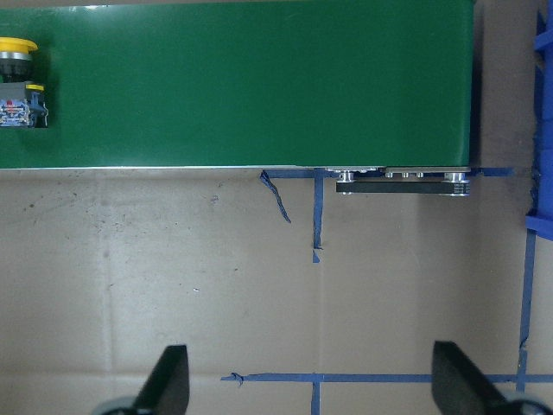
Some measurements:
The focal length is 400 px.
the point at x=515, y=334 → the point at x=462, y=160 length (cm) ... 23.2
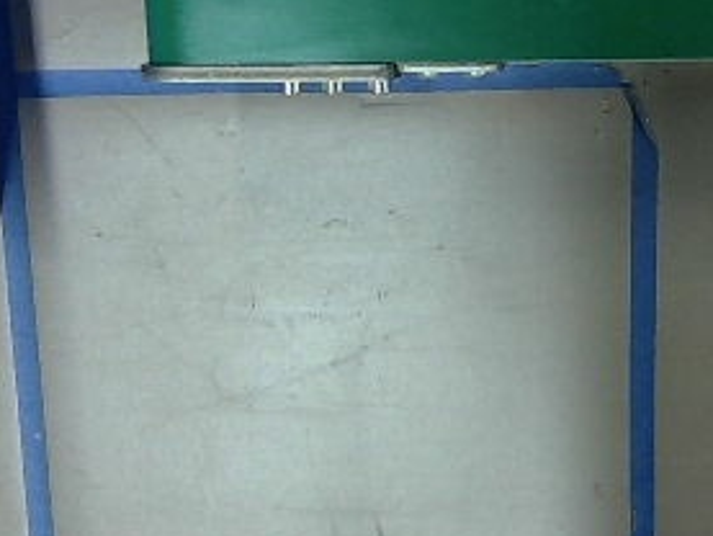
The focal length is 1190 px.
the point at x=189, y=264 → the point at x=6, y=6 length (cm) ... 11.6
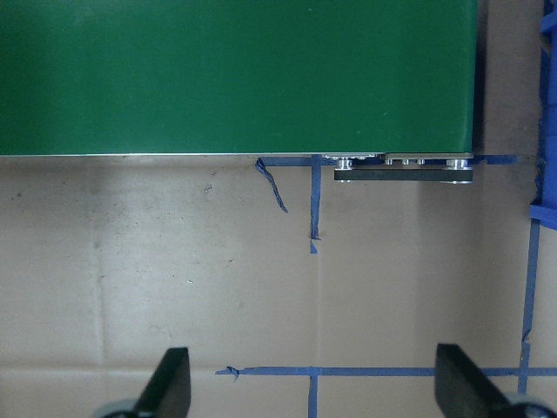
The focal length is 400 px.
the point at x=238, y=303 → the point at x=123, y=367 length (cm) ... 15.8
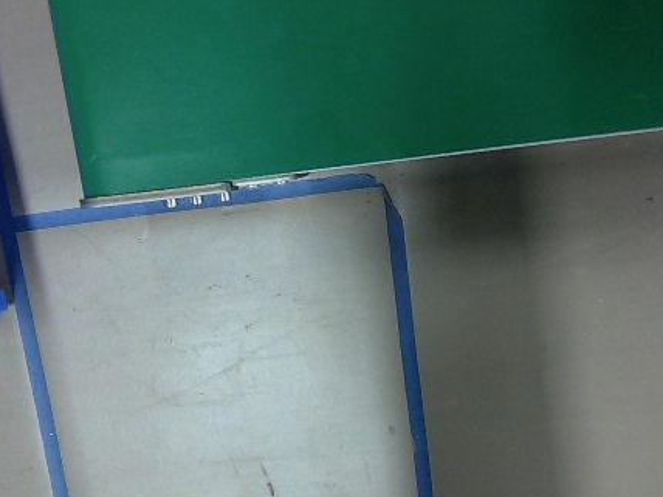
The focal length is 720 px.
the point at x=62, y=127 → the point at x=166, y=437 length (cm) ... 20.6
